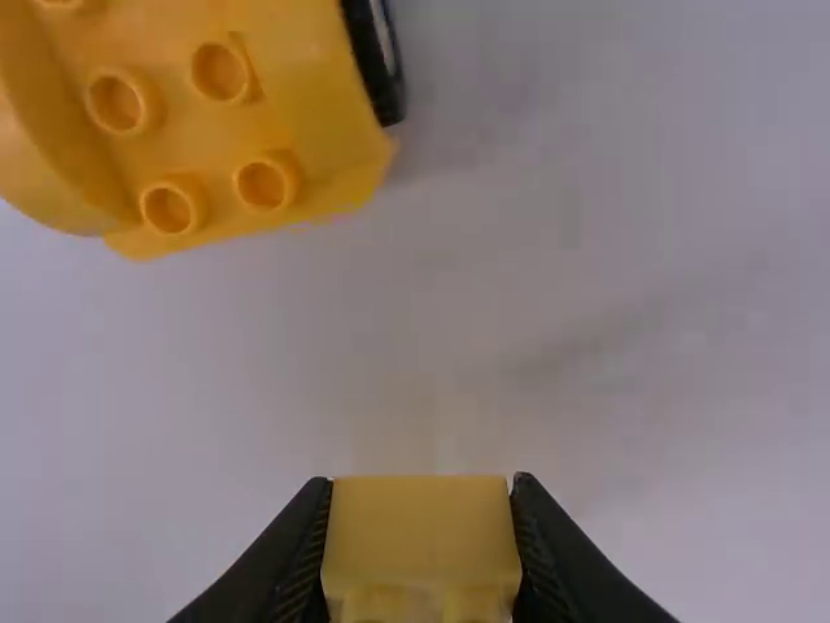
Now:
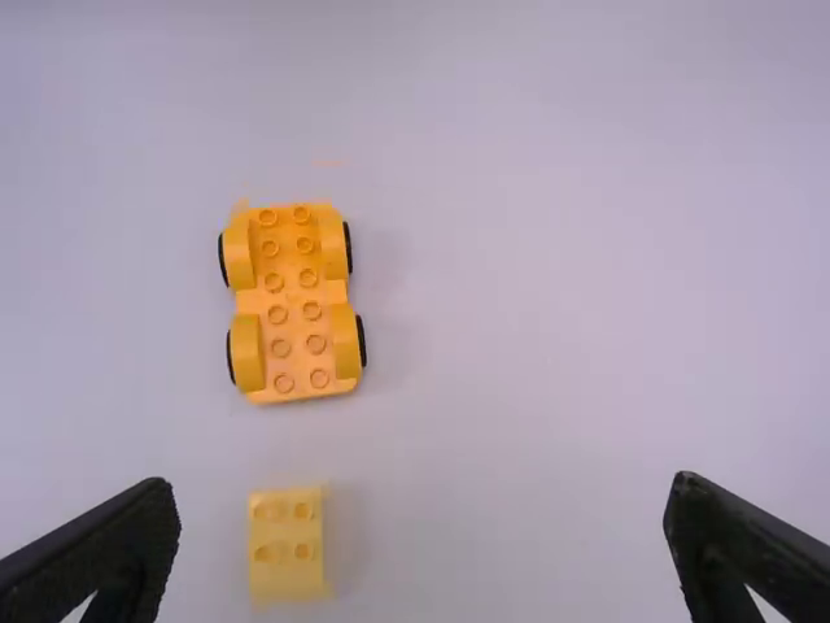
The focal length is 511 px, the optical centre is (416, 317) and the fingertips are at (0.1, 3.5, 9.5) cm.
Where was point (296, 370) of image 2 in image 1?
[197, 165]
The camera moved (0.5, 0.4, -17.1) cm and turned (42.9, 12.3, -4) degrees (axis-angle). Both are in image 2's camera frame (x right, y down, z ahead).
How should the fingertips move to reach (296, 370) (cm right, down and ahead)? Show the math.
Same point in image 1: (197, 165)
Lens distortion: small
With the camera's turn undone = (197, 165) rotated by (-42.9, -12.3, 4) degrees = (27, 554)
Disparity in x = 27 - 296 = -269 px
Pixels from centre = 27 - 416 = -389 px
Depth = (focal length * move right - pixels from centre * move ahead) / disparity = (511 * 0.5 - (-389) * (-17.1)) / (-269) = (255.5 - 6651.9) / (-269) = -6396.4 / (-269) = 23.8 cm
Right of the camera = (x - centre x) * depth / focal length = (296 - 416) * 23.8 / 511 = -5.6 cm
Down from the camera = (y - centre y) * depth / focal length = (370 - 317) * 23.8 / 511 = 2.5 cm
Offset = (right, down, depth) - fingertips = (-5.6, 2.5, 23.8) - (0.1, 3.5, 9.5) = (-5.7, -1.0, 14.3) cm
Between the fingers? no
